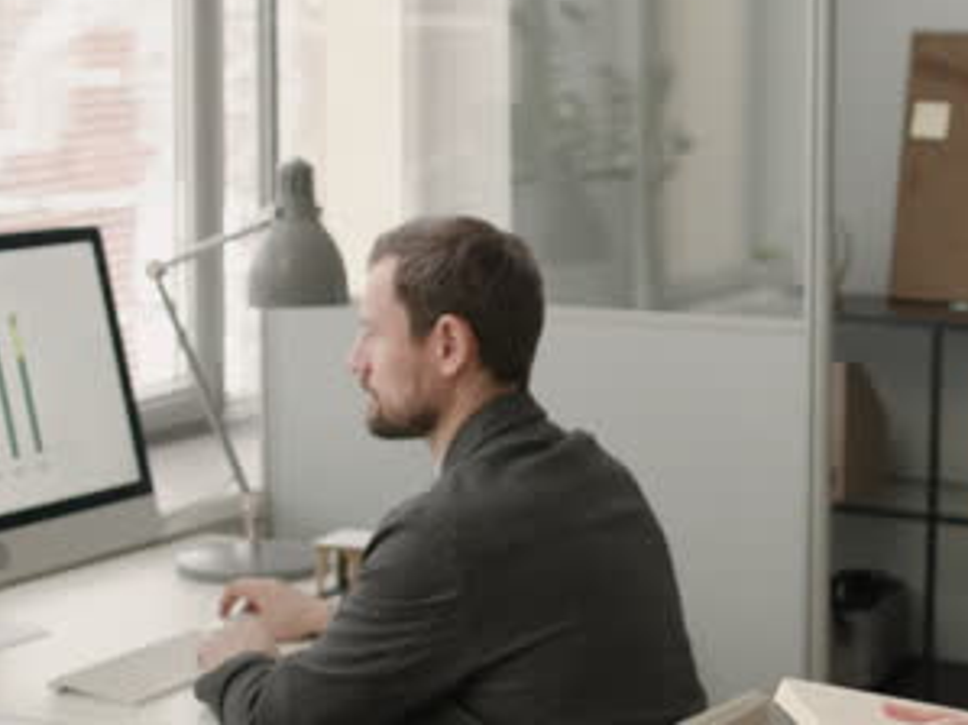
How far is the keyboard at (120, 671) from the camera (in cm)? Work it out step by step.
Edges: (50, 686), (203, 633)
Real size ≈ 20.4 cm
Apparent size = √((203 − 50)² + (686 − 633)²) = 162 px
Focal length ≈ 2150 px
Depth = focal length × real size / apparent size = 2150 × 20.4 / 162 = 270.7 cm
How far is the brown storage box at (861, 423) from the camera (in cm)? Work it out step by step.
Edges: (858, 363), (858, 500)
Real size ≈ 29.7 cm
Apparent size = 500 − 363 = 137 px
Depth = focal length × real size / apparent size = 2150 × 29.7 / 137 = 466.1 cm
